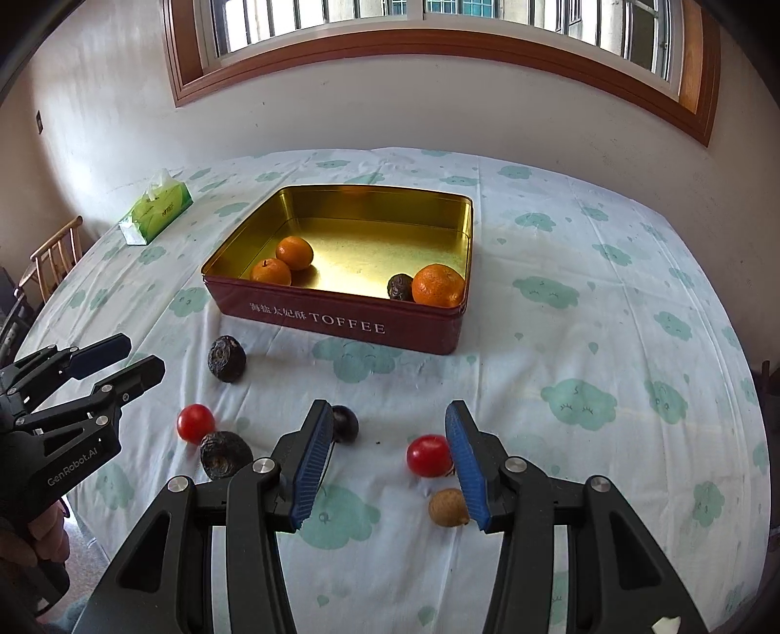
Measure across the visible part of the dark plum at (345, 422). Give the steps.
True span: about 2.4 cm
Endpoints: (345, 406), (346, 444)
Span in pixels = sqrt((346 - 345)^2 + (444 - 406)^2) = 38 px
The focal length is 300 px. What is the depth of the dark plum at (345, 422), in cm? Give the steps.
Distance from the camera = focal length * true span / span in pixels = 300 * 2.4 / 38 = 18.9 cm
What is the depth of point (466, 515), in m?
0.141
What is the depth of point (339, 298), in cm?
20.8
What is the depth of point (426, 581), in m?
0.130
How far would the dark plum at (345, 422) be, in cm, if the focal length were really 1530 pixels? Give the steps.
Distance from the camera = focal length * true span / span in pixels = 1530 * 2.4 / 38 = 96.6 cm
